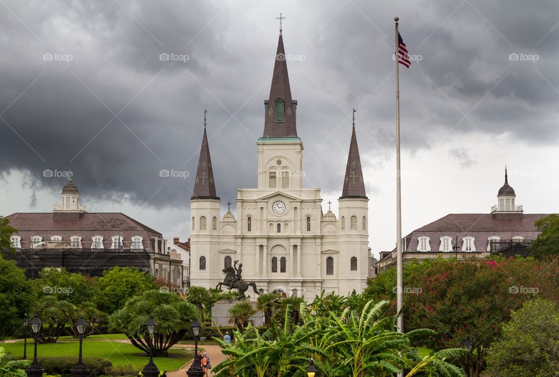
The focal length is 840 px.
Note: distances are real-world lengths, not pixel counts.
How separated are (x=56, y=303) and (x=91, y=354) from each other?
10389 millimetres

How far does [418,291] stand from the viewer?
3909cm

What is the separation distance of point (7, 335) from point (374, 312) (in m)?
31.1

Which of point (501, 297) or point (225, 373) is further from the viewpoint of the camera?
point (501, 297)

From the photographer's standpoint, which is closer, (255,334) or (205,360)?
(255,334)

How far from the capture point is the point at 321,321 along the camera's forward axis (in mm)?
26438

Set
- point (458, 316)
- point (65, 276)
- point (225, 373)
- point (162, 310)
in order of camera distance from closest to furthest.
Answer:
point (225, 373) < point (458, 316) < point (162, 310) < point (65, 276)

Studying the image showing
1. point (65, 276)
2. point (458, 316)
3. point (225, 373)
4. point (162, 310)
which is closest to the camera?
point (225, 373)

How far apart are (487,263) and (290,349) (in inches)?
729

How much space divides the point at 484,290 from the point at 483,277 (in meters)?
0.62

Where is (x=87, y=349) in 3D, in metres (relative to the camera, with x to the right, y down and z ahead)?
(-11.16, 9.37, 48.75)

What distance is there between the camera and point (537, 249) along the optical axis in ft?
258

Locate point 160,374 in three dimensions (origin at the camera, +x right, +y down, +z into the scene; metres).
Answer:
(-5.18, 8.09, 36.44)

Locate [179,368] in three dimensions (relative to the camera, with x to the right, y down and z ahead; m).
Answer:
(-4.97, 8.92, 41.50)

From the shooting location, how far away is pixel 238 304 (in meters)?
55.3

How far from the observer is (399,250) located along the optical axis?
1232 inches

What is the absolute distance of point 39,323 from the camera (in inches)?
1382

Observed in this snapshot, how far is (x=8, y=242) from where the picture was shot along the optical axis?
61406 millimetres

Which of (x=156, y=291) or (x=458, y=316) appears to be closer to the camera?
(x=458, y=316)

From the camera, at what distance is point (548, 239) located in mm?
76875

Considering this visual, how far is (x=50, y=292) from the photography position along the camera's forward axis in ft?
213

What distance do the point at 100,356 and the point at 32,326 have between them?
405 inches

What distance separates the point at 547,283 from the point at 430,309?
17.2 ft
